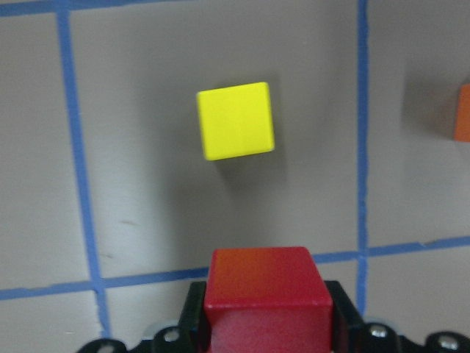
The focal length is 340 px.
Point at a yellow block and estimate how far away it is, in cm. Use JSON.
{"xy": [236, 119], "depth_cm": 24.2}
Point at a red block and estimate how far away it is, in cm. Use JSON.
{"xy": [268, 303], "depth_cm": 12.7}
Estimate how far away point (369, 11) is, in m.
0.28
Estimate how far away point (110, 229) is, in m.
0.30
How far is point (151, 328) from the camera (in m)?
0.31
